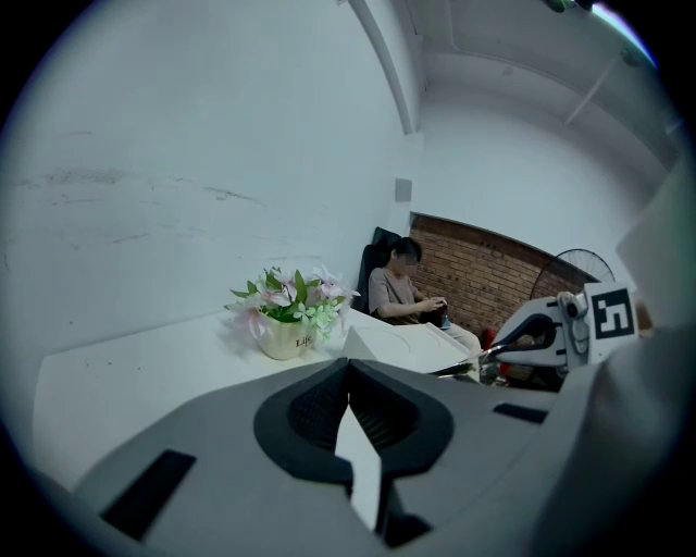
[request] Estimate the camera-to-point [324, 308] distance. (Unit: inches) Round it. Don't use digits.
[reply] ten inches
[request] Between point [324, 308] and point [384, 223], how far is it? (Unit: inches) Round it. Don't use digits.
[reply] fifty-one inches
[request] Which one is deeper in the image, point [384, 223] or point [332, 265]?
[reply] point [384, 223]
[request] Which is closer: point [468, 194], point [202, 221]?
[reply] point [202, 221]
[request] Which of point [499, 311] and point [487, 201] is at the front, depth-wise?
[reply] point [487, 201]
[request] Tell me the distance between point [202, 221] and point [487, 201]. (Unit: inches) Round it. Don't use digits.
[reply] seventy-four inches
